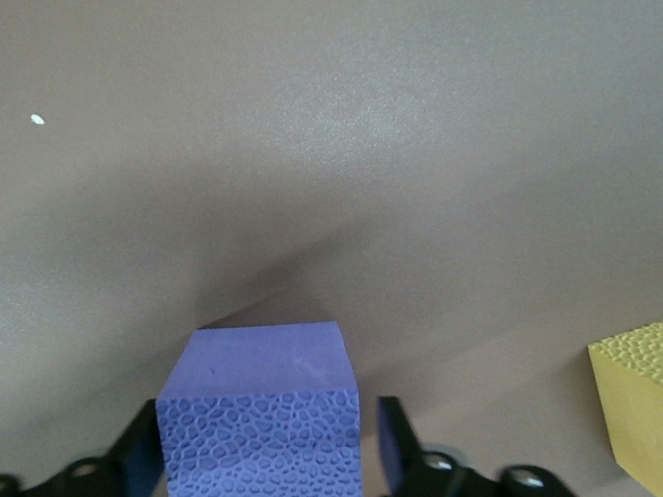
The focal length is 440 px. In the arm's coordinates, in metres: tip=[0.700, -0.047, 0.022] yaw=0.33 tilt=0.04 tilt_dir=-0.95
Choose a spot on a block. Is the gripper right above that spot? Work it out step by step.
Block: pixel (260, 427)
Spot straight below the gripper: (273, 412)
Error right in the picture ≈ -0.002 m
Error up in the picture ≈ 0.012 m (measured parallel to the ground, though from here the point appears below the landing spot)
Picture right, in the arm's axes = (cos(yaw), sin(yaw)) = (cos(0.33), sin(0.33)) = (0.946, 0.324)
Picture up, in the arm's axes = (-sin(yaw), cos(yaw)) = (-0.324, 0.946)
Move = error right × picture right + error up × picture up = -0.002 × (0.946, 0.324) + 0.012 × (-0.324, 0.946) = (-0.006, 0.011) m
Goal = tip + move = (0.700, -0.047) + (-0.006, 0.011) = (0.694, -0.036) m
Length of the move = √((-0.006)² + 0.011²) = 0.013 m
Lined up (within 0.02 m)? 0.013 < 0.02, so yes
